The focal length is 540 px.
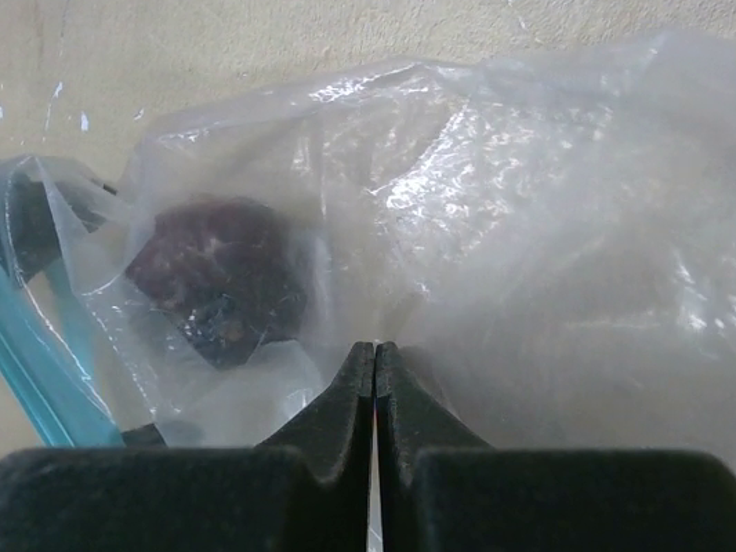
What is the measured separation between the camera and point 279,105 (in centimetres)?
16.5

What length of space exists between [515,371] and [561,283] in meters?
0.025

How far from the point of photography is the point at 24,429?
1.006 feet

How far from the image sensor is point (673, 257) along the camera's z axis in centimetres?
11.3

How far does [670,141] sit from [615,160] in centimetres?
1.1

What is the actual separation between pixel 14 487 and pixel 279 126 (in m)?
0.145

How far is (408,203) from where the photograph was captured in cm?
14.5

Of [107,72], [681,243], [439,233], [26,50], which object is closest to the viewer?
[681,243]

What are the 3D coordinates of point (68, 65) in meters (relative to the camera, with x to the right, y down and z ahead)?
(-0.122, -0.086, 0.224)

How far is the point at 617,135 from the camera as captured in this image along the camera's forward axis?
115mm

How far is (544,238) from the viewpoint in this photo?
5.01 inches

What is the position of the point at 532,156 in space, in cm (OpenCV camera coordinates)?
(3.8, -2.8, 12.6)

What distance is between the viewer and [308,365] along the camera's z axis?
0.174 meters

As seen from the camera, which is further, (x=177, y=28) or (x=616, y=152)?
(x=177, y=28)

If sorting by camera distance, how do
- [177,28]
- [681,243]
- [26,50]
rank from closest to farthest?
1. [681,243]
2. [177,28]
3. [26,50]

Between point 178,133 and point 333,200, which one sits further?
point 178,133

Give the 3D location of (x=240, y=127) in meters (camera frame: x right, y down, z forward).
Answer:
(-0.040, -0.047, 0.175)

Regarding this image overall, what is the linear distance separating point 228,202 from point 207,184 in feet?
0.037

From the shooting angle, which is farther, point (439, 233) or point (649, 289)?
point (439, 233)

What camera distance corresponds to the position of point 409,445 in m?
0.078

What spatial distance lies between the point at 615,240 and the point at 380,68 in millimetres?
74

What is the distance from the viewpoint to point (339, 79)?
0.152 meters
